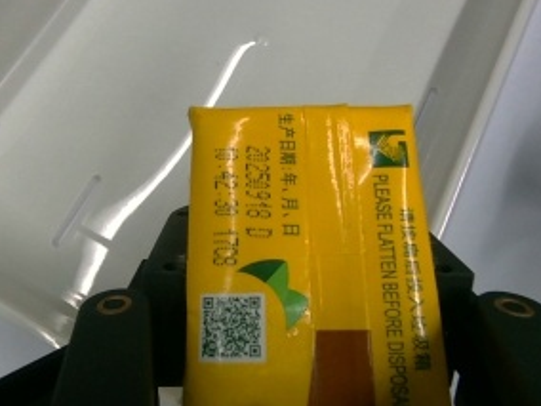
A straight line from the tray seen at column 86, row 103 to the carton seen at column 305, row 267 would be 16.6 cm long.
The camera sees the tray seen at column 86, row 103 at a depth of 19.5 cm.
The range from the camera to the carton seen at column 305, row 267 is 7.2 cm.
